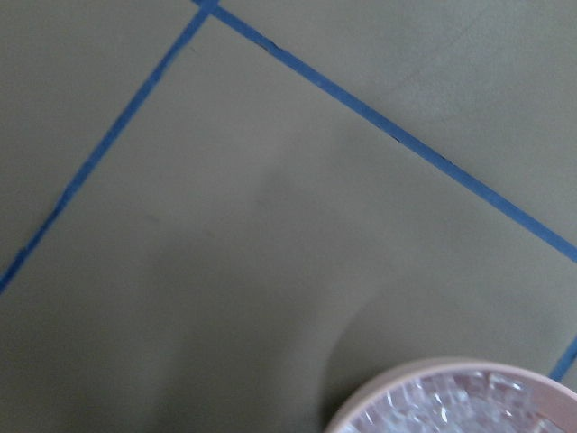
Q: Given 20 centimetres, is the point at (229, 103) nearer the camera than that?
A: no
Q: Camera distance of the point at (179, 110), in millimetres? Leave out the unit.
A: 343
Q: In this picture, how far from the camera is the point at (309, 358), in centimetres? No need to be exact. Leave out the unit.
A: 33
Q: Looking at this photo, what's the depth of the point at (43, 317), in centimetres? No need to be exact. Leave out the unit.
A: 34
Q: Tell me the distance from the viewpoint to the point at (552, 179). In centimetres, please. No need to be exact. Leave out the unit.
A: 33
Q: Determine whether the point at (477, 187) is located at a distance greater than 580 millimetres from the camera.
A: no
